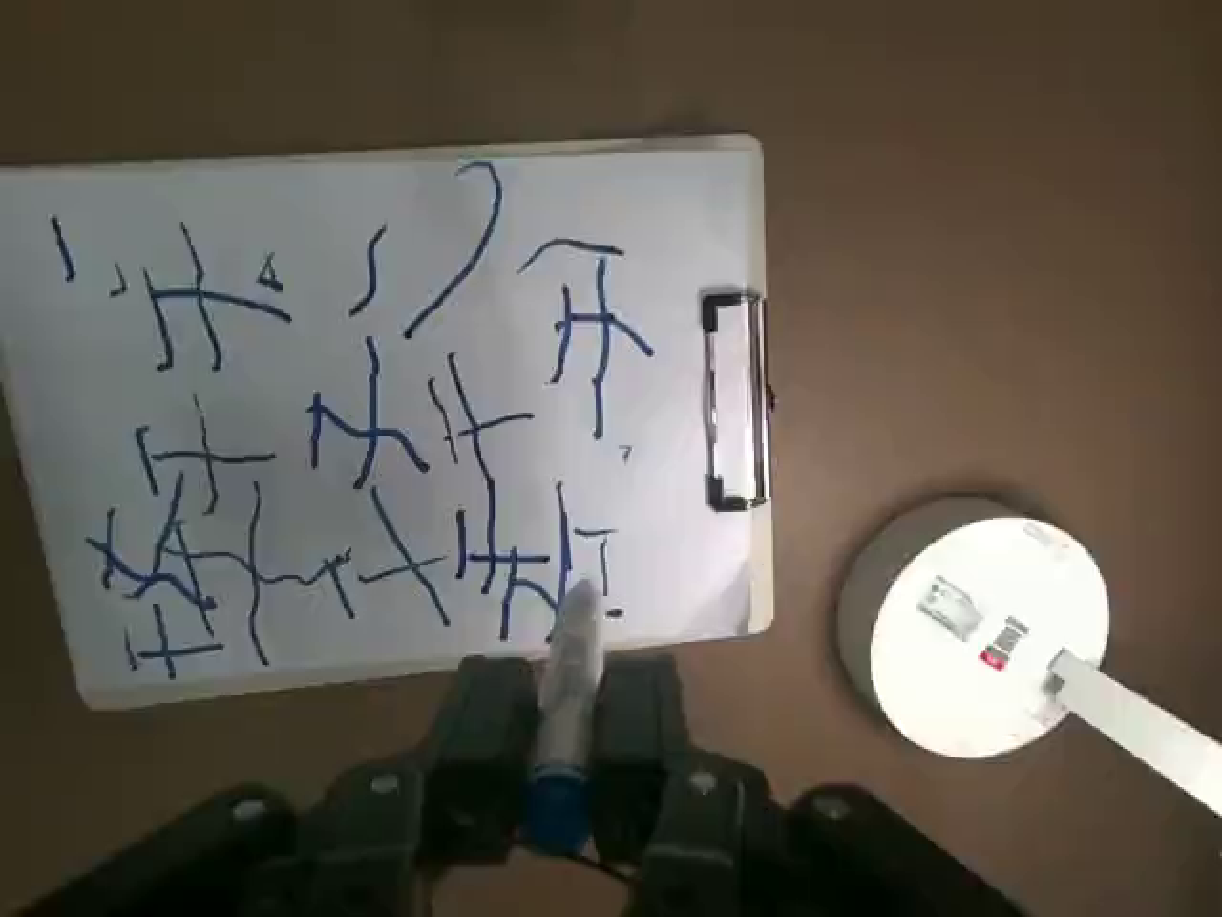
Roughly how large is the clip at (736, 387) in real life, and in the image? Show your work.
Actual size ≈ 9.7 cm
Edges: (733, 288), (741, 510)
Size in the image = sqrt((741 - 733)^2 + (510 - 288)^2) = 222 px
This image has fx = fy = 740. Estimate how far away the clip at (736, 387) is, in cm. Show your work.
Distance from the camera = focal length * actual size / size in the image = 740 * 9.7 / 222 = 32.3 cm
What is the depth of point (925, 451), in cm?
34.5
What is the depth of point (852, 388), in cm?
33.4
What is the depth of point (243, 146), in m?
0.28
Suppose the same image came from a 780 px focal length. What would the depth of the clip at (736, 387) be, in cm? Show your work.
Distance from the camera = focal length * actual size / size in the image = 780 * 9.7 / 222 = 34.1 cm
